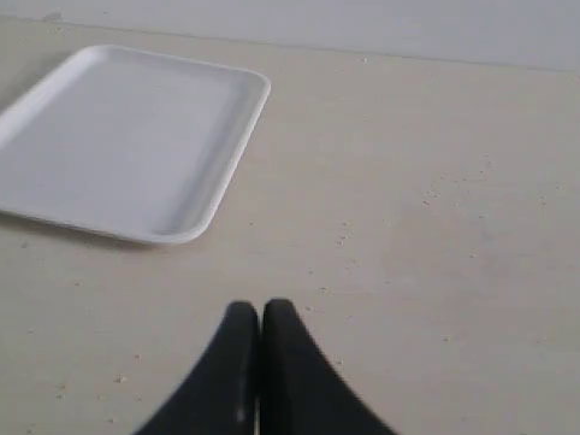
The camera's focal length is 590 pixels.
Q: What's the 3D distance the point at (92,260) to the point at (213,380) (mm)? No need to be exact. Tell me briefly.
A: About 291 mm, straight-line.
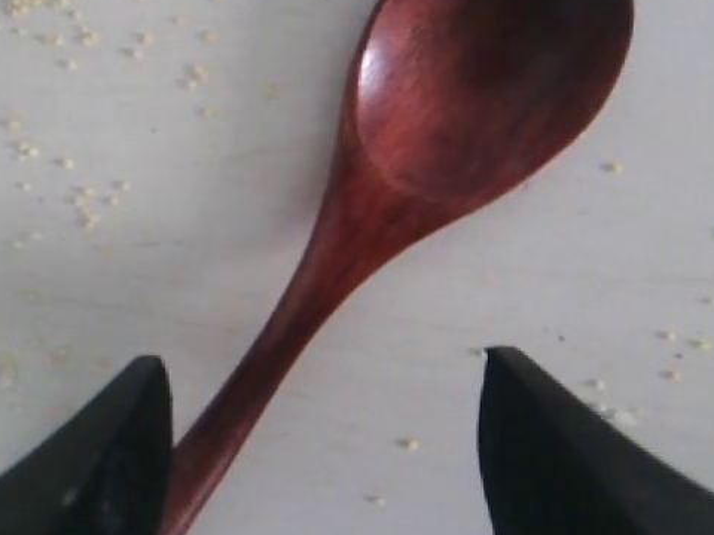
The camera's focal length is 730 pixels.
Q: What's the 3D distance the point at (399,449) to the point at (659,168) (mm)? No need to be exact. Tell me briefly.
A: About 74 mm, straight-line.
